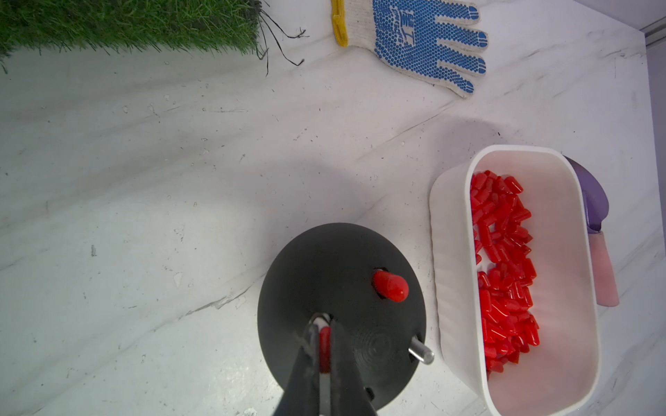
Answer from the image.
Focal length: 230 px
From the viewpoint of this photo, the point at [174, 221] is 20.3 cm away.
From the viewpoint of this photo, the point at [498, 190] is 29.1 cm away.
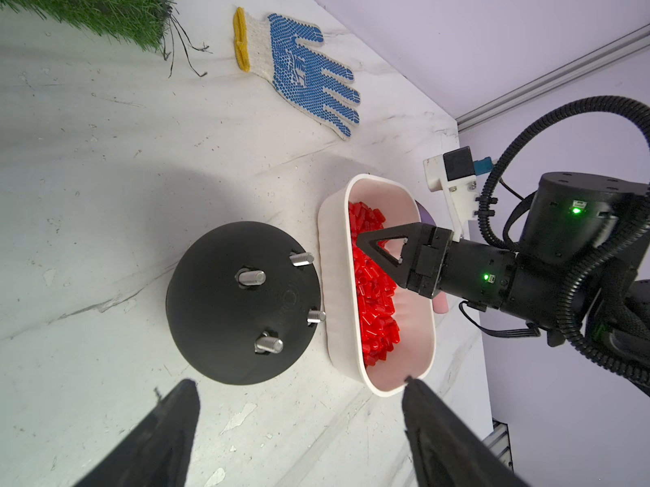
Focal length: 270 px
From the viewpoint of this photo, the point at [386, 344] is 41.2 cm away.
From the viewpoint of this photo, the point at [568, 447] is 60.6 cm away.
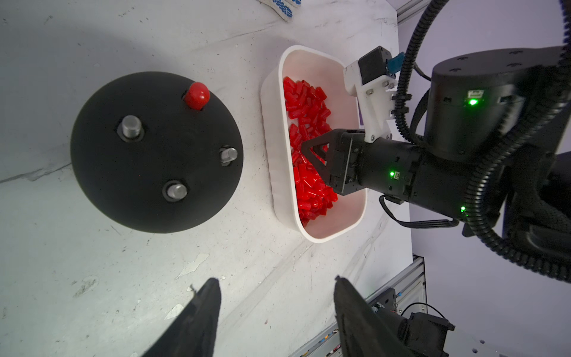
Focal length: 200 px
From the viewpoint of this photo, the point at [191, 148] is 12.5 cm away.
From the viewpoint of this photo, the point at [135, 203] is 11.9 cm away.
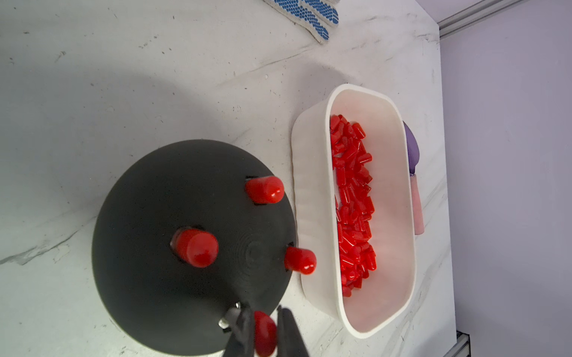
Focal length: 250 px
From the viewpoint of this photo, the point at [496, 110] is 61.6 cm away.
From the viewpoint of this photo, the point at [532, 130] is 57.3 cm away.
